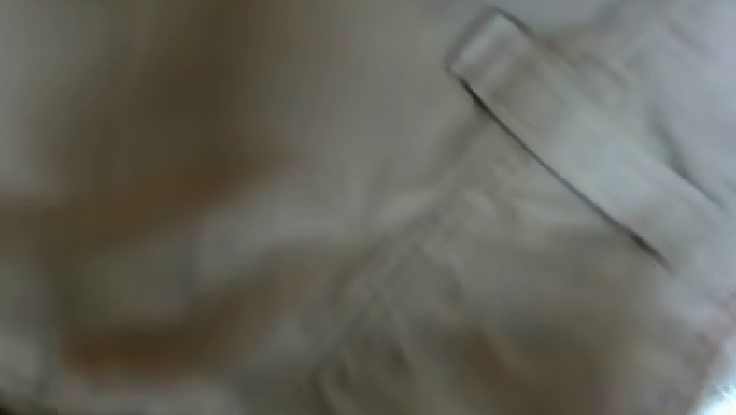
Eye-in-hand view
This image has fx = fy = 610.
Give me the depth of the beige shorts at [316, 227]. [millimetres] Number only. 149
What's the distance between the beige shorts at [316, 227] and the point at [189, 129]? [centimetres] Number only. 3.9
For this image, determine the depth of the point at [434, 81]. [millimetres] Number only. 144
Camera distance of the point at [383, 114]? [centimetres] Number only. 14.5
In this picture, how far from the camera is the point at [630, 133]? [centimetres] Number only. 14.4
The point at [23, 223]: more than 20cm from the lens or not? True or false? false
